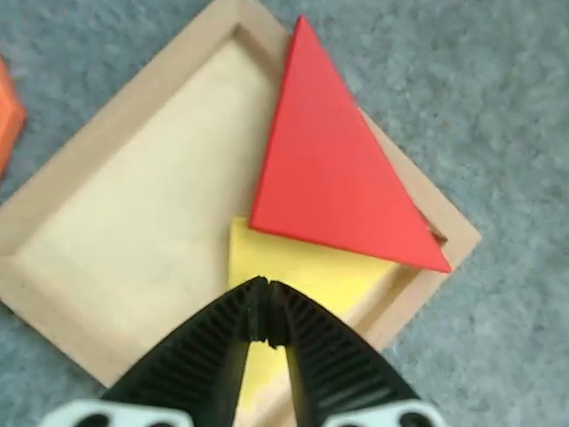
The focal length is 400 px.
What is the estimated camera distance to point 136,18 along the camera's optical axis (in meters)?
0.13

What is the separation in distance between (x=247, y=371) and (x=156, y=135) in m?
0.08

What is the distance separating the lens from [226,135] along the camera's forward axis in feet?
0.43

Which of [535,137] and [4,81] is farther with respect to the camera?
[535,137]

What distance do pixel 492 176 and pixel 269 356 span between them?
0.345 feet

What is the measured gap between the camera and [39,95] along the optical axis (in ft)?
0.41

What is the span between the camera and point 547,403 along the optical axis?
15.9 cm

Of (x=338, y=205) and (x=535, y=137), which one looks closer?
(x=338, y=205)

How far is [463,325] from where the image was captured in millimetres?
152

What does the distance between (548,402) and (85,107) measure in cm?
20.2

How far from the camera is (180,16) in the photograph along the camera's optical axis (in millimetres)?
131

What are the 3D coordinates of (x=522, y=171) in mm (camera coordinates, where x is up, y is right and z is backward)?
(16, 87, -155)

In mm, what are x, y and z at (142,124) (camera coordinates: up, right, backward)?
(28, -47, -125)

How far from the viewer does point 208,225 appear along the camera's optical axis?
13.2cm

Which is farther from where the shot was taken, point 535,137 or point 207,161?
point 535,137

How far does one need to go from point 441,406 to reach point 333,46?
0.452 ft

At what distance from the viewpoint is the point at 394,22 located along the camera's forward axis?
14.4 cm

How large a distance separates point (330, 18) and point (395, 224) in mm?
75

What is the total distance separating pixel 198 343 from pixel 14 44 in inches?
4.28

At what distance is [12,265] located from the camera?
0.12 m

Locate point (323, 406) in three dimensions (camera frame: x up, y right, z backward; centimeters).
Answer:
(-3.7, 0.5, -7.7)
